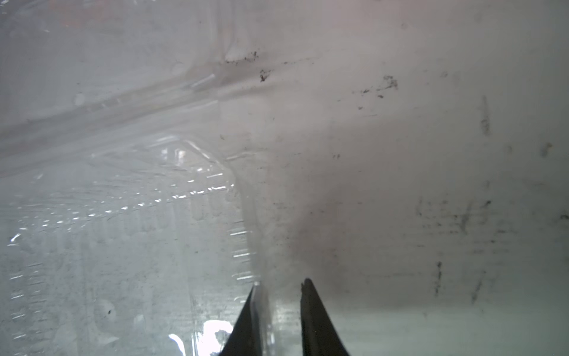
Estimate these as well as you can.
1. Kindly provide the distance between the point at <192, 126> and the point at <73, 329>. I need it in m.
~0.148 m
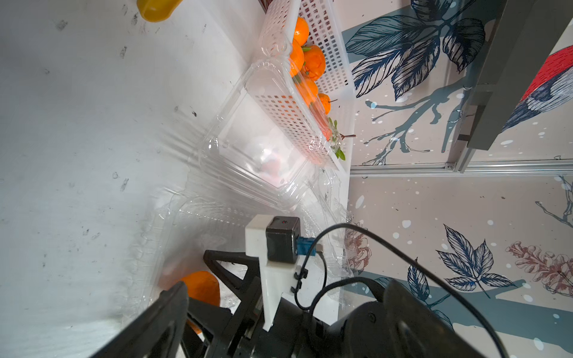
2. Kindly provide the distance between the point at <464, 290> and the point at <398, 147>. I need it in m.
~0.496 m
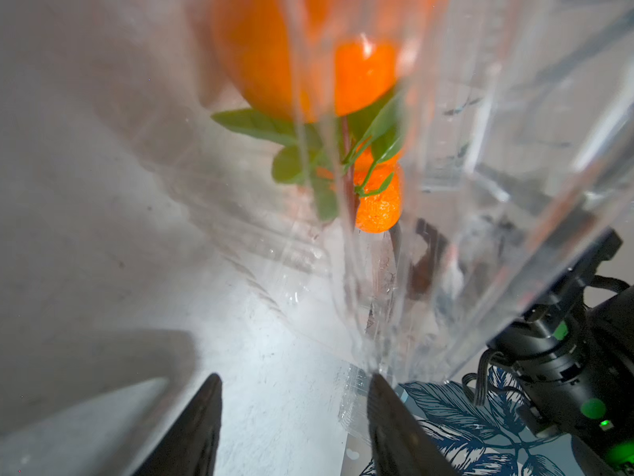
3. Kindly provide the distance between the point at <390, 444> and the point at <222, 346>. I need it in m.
~0.070 m
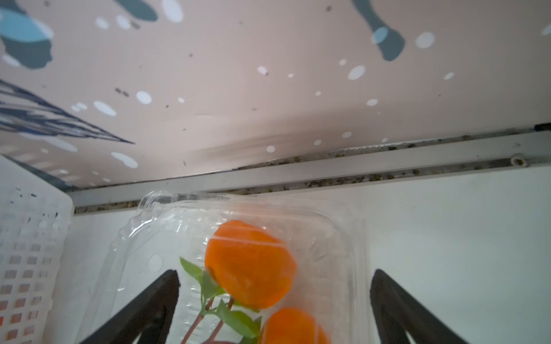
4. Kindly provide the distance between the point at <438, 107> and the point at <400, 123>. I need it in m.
~0.029 m
